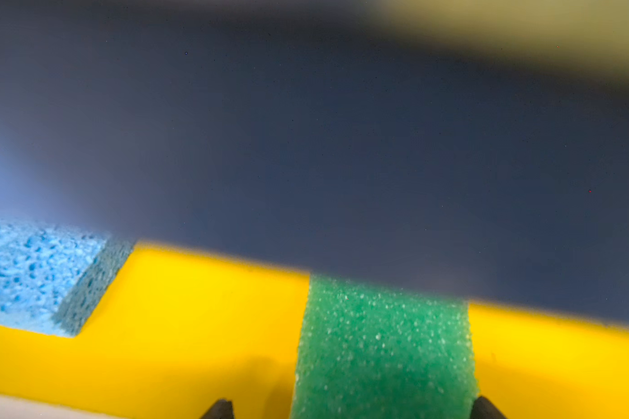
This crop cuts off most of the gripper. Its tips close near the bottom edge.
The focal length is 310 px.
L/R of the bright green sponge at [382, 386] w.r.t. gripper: right
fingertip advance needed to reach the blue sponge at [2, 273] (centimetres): 4.1
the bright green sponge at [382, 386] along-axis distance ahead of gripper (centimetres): 0.8
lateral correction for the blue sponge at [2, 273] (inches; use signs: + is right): -5.4
